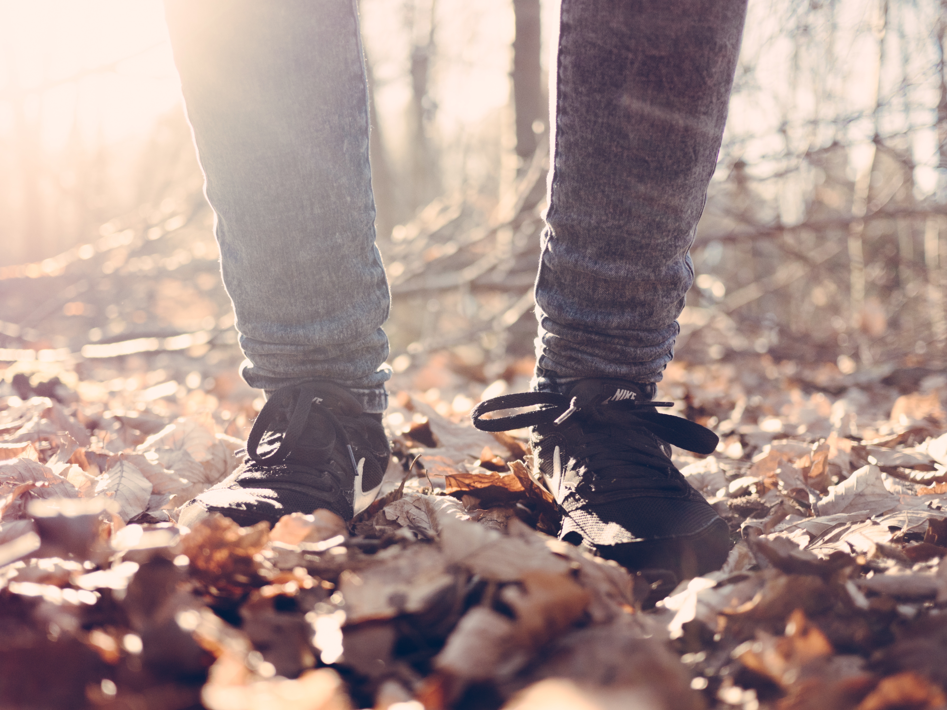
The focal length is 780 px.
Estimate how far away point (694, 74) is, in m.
0.486
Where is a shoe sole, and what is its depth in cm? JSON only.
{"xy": [675, 552], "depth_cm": 45.6}
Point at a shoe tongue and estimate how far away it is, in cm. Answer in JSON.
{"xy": [607, 391], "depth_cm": 55.7}
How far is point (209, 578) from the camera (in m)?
0.412
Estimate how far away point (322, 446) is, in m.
0.553
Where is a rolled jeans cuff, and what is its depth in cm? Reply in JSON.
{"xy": [354, 387], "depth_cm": 59.9}
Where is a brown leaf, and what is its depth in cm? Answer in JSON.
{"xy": [396, 584], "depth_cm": 40.6}
